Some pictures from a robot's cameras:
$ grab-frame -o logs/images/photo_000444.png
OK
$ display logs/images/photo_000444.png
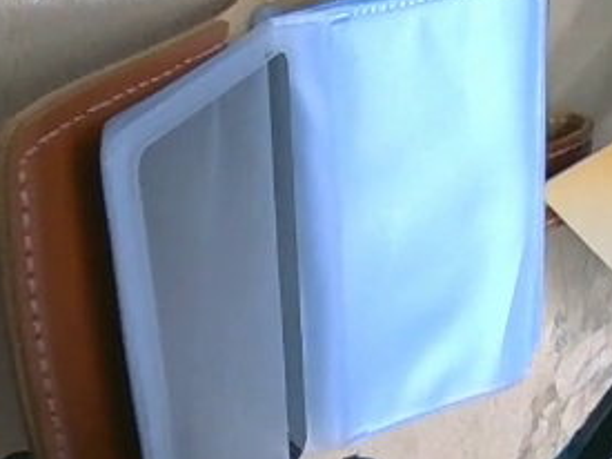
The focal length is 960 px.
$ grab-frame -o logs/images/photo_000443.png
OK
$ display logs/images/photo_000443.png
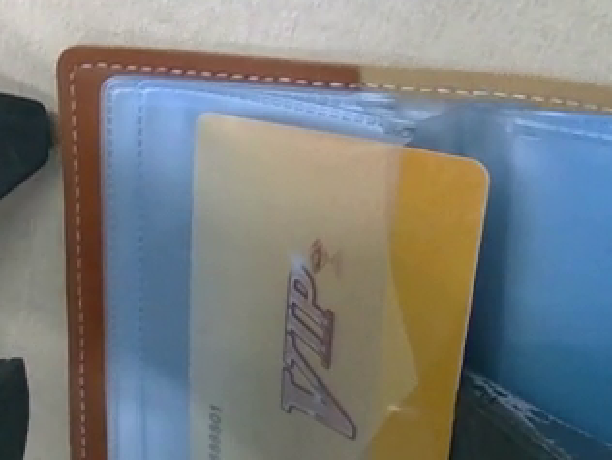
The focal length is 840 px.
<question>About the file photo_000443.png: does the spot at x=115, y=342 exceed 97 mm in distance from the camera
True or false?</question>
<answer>True.</answer>
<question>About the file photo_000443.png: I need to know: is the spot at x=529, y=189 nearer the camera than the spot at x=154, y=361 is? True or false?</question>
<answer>True.</answer>
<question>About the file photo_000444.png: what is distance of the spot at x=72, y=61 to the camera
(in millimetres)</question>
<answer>That's 158 mm.</answer>
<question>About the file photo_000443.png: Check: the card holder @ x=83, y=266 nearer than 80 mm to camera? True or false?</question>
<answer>False.</answer>
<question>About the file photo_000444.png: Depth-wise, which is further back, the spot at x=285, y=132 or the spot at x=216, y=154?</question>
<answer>The spot at x=285, y=132 is further.</answer>
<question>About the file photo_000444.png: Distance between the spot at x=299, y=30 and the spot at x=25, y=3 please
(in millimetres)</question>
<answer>That's roughly 48 mm.</answer>
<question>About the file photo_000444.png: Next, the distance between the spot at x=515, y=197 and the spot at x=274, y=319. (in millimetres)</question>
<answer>About 63 mm, straight-line.</answer>
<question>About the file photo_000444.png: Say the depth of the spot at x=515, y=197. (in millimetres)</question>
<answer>I'd say 212 mm.</answer>
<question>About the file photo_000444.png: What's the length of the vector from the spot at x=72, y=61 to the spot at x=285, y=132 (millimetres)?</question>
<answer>Estimated: 42 mm.</answer>
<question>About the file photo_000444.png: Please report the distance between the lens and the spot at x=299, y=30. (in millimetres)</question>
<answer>174 mm from the camera.</answer>
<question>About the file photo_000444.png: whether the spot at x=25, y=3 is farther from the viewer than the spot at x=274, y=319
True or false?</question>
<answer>False.</answer>
